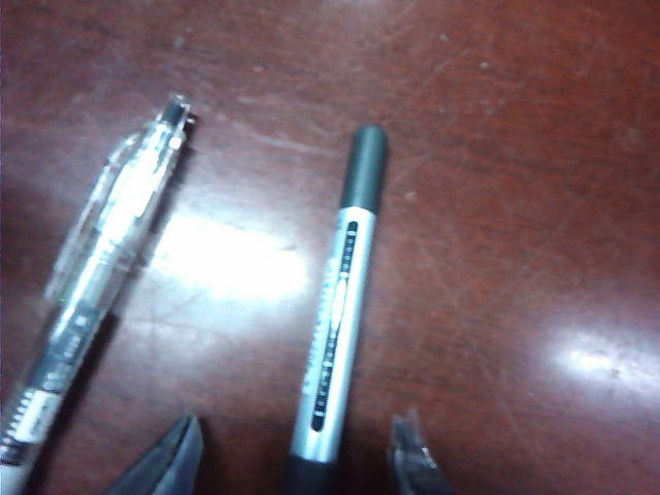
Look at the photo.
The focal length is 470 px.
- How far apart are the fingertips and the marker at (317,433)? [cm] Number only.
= 0.5
